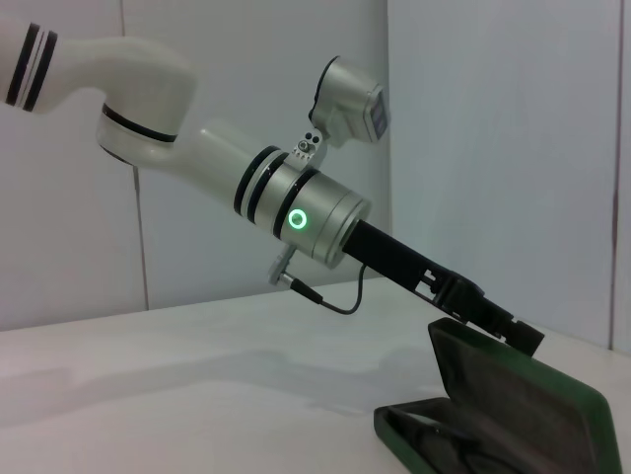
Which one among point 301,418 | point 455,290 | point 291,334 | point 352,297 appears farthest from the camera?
point 352,297

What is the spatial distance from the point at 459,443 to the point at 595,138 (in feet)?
1.11

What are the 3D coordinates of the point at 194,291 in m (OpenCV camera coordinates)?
(-0.183, 0.076, 0.860)

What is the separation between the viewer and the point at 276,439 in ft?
1.52

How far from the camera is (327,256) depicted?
1.368 feet

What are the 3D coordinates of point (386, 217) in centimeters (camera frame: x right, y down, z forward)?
(10.5, -3.4, 96.8)

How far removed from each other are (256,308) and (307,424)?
0.35 metres

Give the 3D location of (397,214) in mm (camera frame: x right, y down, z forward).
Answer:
(117, -37, 921)

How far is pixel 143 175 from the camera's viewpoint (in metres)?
0.79

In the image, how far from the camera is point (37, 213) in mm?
740

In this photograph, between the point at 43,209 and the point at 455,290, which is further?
the point at 43,209

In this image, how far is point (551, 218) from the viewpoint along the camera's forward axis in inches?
24.84

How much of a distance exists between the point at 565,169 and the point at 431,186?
0.24 meters

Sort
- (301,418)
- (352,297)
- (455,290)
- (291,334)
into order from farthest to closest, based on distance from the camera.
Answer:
1. (352,297)
2. (291,334)
3. (301,418)
4. (455,290)

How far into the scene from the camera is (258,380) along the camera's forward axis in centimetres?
57.3

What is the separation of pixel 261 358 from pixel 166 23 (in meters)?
0.44

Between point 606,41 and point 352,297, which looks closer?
point 606,41

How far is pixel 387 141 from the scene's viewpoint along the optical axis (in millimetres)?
936

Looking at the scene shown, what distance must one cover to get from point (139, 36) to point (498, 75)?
17.25 inches

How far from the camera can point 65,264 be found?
0.77 metres

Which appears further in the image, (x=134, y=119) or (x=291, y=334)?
(x=291, y=334)

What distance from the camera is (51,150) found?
734 mm

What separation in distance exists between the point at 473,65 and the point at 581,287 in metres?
0.29
